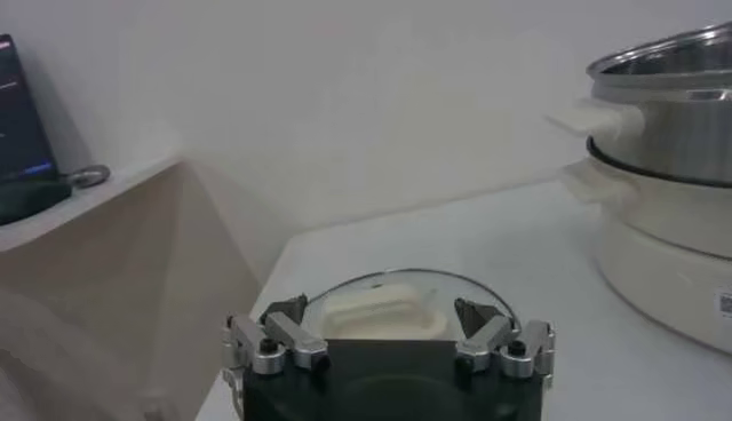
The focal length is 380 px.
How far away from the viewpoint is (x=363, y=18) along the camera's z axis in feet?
1.993

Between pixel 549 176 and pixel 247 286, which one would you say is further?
pixel 247 286

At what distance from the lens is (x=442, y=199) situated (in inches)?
27.79

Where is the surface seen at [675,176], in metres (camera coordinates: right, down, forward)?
(0.218, -0.025, 0.264)

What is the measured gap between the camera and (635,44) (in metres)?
0.594

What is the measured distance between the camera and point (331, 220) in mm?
737

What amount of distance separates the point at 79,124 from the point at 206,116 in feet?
0.817

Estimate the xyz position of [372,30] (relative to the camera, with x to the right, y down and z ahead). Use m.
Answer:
(0.007, -0.297, 0.613)

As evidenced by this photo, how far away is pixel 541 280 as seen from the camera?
435mm

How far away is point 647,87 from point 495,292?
0.851 ft

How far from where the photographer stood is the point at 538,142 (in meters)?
0.662

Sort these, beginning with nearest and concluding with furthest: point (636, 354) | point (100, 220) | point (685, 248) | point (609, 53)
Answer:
point (685, 248), point (636, 354), point (609, 53), point (100, 220)

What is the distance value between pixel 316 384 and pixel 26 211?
520mm

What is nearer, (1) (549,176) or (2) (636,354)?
(2) (636,354)

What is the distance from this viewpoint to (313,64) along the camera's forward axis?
0.638m

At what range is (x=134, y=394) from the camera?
0.946 m

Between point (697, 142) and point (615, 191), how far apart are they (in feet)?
0.225

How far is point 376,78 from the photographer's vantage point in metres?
0.640

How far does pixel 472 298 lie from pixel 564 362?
124 mm

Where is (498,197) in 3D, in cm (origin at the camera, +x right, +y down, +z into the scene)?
(23.0, -2.6, 66.3)

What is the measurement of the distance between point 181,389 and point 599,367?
3.139ft

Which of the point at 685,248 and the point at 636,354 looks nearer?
the point at 685,248

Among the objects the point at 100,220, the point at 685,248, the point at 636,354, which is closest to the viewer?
the point at 685,248
